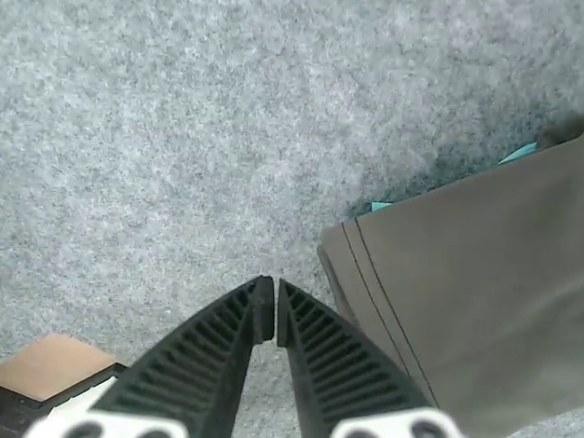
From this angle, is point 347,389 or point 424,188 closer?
point 347,389

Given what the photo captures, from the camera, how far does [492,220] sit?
19.5 centimetres

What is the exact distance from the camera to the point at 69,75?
204 mm

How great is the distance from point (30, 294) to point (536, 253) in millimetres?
267

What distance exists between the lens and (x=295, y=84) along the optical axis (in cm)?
20.8

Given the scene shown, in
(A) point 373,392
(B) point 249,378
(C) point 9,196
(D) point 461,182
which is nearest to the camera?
(A) point 373,392

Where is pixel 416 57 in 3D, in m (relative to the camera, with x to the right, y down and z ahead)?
(0.061, -0.079, 0.205)

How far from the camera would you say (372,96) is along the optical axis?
8.27 inches

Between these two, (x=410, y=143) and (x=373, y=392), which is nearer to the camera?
(x=373, y=392)

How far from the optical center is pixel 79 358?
0.252 metres

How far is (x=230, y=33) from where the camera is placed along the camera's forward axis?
0.657 ft

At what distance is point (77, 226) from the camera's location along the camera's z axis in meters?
0.228

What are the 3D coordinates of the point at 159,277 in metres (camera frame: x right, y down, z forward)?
(-0.074, 0.033, 0.238)

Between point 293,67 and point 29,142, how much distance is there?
137 mm

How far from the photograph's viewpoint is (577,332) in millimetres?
214

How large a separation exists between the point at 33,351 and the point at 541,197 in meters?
0.284

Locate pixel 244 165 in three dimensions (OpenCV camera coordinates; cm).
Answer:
(-2.5, -2.8, 22.1)

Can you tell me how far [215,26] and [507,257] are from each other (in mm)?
177

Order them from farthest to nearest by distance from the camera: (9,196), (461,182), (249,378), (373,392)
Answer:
(249,378) > (9,196) > (461,182) > (373,392)

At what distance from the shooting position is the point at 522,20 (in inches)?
7.90

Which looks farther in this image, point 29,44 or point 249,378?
point 249,378

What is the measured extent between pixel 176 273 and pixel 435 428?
187 mm

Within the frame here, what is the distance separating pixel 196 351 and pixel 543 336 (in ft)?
0.639
